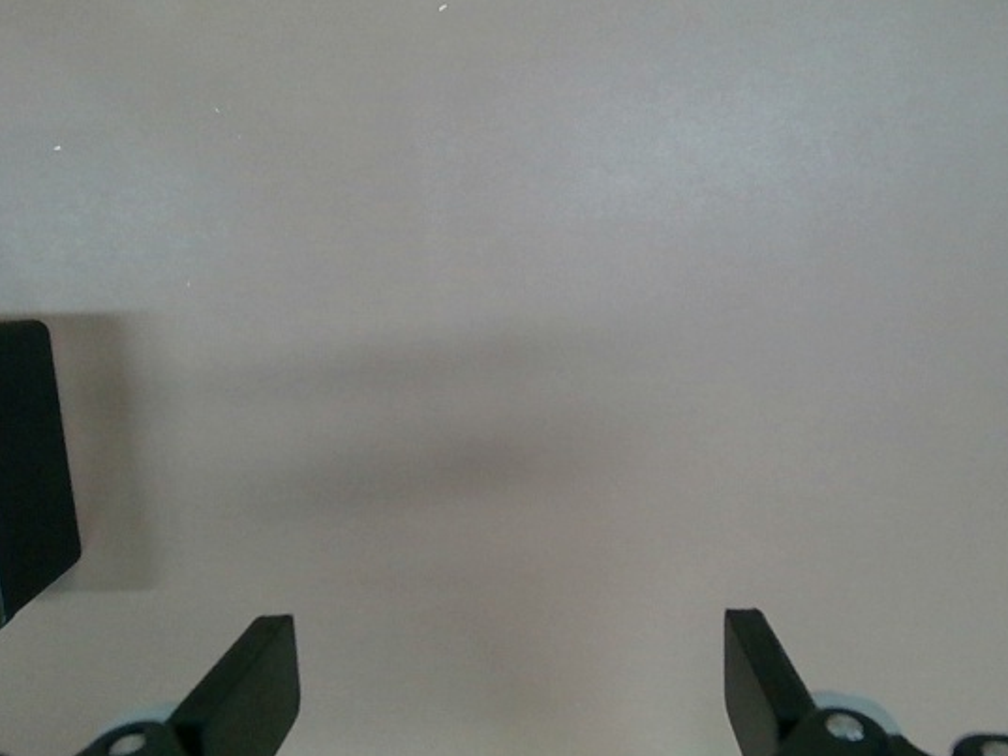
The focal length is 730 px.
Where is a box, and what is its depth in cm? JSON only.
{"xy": [12, 453], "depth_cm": 55.6}
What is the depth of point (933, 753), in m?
0.655
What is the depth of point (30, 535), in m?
0.576
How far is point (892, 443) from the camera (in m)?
0.607
